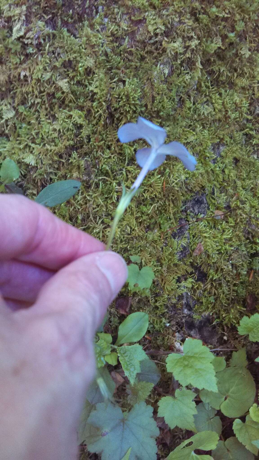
Q1. What distance is pixel column 18, row 96 from the camera at in millimetres? Leave out the unit.
A1. 183

Q2. What distance is the green flower stem @ column 120, row 212 from the camera at in millimetres? Leave out the unit.
A2. 126

Q3. What distance is pixel column 50, row 60 from the camera at in millimetres? Leave out the unit.
A3. 178

